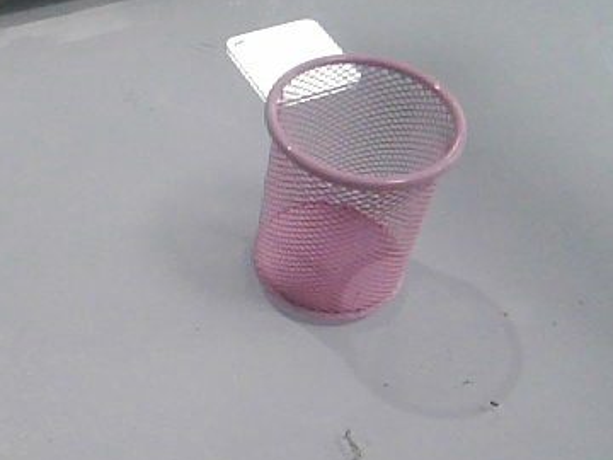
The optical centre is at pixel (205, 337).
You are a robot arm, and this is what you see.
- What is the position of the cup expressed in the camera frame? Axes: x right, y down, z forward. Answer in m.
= [0.065, -0.062, 0.354]
